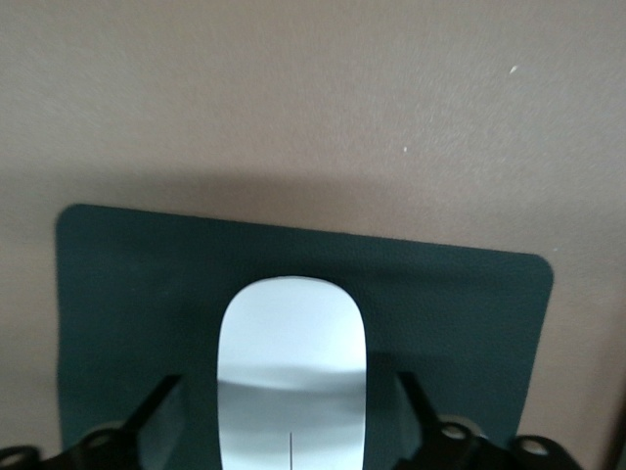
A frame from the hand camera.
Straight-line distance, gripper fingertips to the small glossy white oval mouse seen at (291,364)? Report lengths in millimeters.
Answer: 18 millimeters
